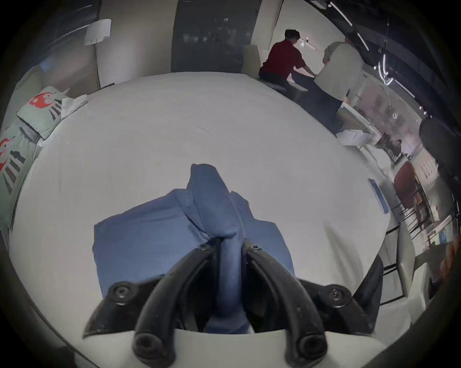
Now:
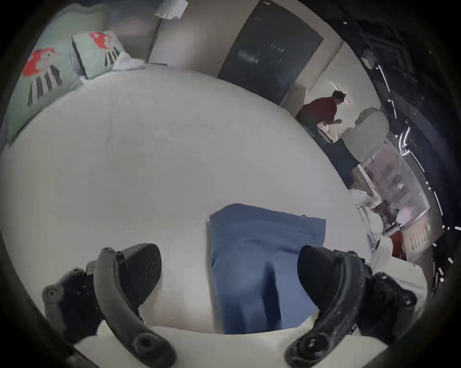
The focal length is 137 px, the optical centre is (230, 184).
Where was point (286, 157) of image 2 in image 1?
[224, 124]
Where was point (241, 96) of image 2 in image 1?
[182, 81]
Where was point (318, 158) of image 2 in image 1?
[282, 109]
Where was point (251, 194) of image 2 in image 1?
[157, 189]
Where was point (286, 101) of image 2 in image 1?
[243, 66]
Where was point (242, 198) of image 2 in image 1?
[146, 198]
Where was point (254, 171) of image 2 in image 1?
[166, 160]
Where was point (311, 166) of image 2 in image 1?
[267, 122]
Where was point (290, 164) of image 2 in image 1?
[228, 130]
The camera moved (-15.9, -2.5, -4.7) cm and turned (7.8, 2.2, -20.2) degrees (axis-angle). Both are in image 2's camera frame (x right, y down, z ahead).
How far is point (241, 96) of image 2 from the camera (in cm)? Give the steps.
Same point in image 1: (182, 81)
Lens distortion: too large to triangulate
Estimated depth ≈ 71.1 cm
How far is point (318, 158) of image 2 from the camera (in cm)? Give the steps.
Same point in image 1: (282, 109)
Lens distortion: too large to triangulate
Estimated depth ≈ 60.1 cm
